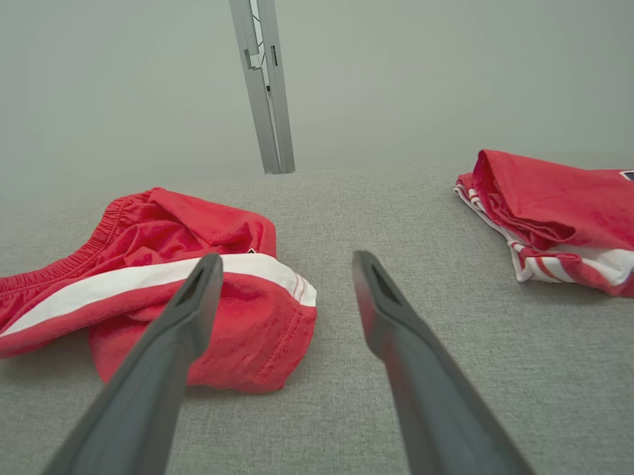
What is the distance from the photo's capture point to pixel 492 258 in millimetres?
272

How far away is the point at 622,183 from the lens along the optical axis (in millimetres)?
281

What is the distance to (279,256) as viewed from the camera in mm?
289

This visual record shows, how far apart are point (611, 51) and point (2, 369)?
0.953 metres

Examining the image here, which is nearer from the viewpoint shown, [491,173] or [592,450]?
[592,450]

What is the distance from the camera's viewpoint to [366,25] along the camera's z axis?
595 mm

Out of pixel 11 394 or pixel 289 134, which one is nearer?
pixel 11 394

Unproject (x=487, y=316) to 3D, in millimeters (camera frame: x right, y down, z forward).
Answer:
(111, 52, 229)

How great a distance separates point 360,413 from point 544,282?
6.48 inches

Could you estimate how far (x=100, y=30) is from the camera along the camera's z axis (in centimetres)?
59.8

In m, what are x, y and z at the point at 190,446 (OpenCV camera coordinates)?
(-0.070, 0.117, 0.173)

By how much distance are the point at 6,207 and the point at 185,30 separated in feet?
1.506

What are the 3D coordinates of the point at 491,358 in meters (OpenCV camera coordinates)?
(0.102, 0.072, 0.206)

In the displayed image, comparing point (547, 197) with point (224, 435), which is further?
point (547, 197)

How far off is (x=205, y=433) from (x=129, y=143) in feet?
2.507

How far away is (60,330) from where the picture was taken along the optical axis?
0.574 feet

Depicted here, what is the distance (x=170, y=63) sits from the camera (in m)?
0.634

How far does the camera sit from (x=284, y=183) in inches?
16.70

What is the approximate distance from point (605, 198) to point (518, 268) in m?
0.089

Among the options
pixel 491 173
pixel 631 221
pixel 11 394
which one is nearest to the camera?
pixel 11 394

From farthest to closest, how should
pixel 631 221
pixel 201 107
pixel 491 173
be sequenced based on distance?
pixel 201 107 → pixel 491 173 → pixel 631 221

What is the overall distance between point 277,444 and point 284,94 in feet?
2.115

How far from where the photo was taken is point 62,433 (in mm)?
179
